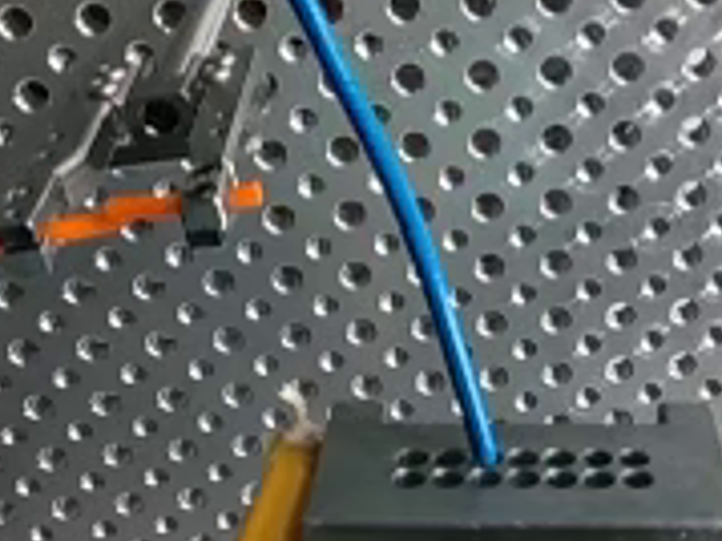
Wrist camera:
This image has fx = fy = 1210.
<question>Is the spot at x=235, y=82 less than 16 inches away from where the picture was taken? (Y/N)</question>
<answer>Y.</answer>
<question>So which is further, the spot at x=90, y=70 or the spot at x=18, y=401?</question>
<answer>The spot at x=18, y=401.</answer>
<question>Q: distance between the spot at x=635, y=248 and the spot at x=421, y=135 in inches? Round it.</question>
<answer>3 inches.</answer>
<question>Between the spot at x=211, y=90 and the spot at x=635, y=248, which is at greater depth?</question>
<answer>The spot at x=635, y=248.</answer>
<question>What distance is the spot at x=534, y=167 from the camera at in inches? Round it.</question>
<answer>14 inches.</answer>
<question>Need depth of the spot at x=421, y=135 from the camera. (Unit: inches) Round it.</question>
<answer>14 inches.</answer>
